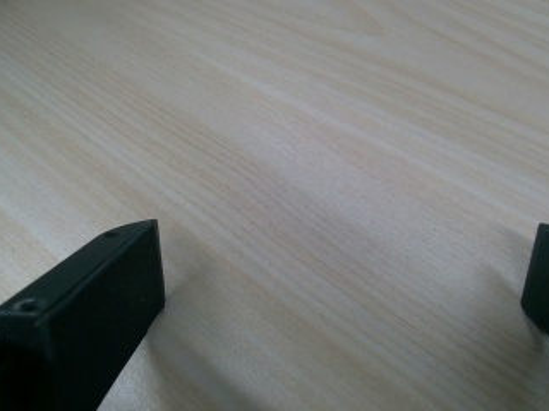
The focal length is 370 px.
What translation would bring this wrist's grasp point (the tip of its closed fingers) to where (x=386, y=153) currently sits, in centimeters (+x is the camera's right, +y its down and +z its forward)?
(1.8, -2.3, 0.5)

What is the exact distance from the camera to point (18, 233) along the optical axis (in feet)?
0.371

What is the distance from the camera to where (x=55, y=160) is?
124mm

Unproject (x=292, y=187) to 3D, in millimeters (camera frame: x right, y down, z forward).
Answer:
(6, -5, 113)

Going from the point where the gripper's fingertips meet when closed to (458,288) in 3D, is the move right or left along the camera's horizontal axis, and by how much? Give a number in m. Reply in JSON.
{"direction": "right", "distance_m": 0.031}

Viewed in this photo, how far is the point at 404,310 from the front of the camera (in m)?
0.094

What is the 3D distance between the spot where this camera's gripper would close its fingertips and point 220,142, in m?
0.046

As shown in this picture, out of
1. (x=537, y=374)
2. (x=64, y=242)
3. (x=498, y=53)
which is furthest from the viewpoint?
(x=498, y=53)

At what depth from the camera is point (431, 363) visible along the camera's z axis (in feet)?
0.287

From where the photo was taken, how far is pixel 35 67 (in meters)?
0.144

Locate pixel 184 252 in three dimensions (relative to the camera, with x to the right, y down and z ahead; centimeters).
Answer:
(-2.5, 1.3, 10.6)

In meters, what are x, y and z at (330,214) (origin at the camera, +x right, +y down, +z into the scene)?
(0.016, 0.003, 0.108)

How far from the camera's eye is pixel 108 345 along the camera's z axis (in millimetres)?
66

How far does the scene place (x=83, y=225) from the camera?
11.3 centimetres

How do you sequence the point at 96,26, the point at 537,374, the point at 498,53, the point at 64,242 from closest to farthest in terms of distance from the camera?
the point at 537,374 < the point at 64,242 < the point at 498,53 < the point at 96,26

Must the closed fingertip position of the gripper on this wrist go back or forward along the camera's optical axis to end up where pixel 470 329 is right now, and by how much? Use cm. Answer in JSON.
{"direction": "back", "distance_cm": 2.1}

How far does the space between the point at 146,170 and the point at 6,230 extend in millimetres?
42

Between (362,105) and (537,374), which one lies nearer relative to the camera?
(537,374)

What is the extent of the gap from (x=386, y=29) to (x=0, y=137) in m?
0.142

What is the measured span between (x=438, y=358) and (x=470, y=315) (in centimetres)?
1.4

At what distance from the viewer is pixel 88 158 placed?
0.124 metres

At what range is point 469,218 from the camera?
0.340 feet

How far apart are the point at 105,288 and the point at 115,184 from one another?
0.200 ft

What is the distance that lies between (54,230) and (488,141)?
13.6 cm

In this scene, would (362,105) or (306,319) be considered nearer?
(306,319)

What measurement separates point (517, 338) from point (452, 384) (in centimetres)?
2.1

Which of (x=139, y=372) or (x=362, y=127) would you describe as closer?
(x=139, y=372)
